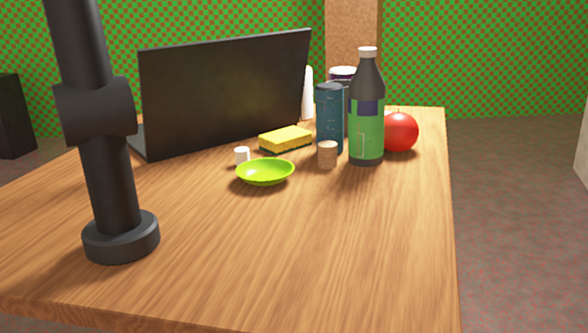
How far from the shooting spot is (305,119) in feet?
3.680

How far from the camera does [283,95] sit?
1018 millimetres

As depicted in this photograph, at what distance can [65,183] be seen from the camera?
84.2cm

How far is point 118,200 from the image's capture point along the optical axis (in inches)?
23.01

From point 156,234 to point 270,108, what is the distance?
1.525ft

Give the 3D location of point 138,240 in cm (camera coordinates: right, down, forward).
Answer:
(-19.5, 9.2, 59.5)

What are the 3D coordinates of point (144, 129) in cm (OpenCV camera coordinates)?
(-27.3, -6.7, 86.9)

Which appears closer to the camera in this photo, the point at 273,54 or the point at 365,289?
the point at 365,289

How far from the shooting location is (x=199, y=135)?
94.5 cm

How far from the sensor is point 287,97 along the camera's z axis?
102.7 centimetres

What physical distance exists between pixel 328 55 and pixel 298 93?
1.367m

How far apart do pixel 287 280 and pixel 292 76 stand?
0.553 meters

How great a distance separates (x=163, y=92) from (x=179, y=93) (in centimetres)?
3.0

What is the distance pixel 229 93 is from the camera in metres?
0.933

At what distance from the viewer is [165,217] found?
70.9 cm

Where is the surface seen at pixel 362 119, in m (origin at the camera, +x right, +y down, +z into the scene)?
(0.119, -0.081, 0.823)

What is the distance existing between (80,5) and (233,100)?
0.445 metres

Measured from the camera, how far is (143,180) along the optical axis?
0.840 m

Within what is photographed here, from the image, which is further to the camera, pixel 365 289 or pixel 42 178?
pixel 42 178

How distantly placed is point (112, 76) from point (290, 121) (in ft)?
1.805
